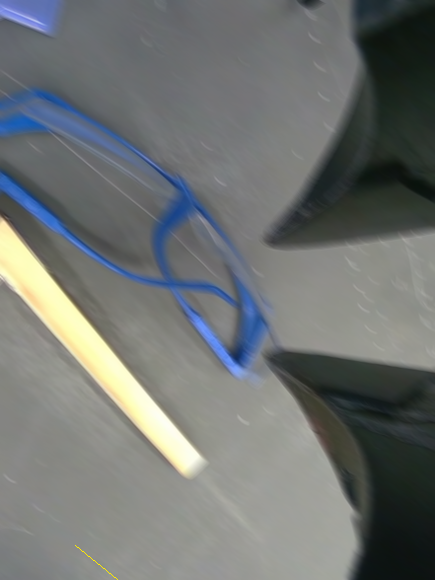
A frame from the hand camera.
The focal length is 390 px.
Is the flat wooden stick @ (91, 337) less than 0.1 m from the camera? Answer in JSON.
{"estimate": false}
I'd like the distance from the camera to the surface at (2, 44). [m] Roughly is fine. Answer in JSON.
{"estimate_m": 0.14}
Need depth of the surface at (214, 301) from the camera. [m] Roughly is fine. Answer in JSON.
{"estimate_m": 0.19}
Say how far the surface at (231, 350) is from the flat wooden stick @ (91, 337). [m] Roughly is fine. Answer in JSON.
{"estimate_m": 0.07}
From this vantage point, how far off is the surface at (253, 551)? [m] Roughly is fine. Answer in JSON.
{"estimate_m": 0.22}
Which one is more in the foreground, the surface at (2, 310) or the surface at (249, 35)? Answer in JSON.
{"estimate": "surface at (2, 310)"}
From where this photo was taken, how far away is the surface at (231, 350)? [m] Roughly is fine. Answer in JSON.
{"estimate_m": 0.19}
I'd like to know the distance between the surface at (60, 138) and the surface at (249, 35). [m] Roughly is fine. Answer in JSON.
{"estimate_m": 0.10}
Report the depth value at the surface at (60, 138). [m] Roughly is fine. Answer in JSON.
{"estimate_m": 0.15}
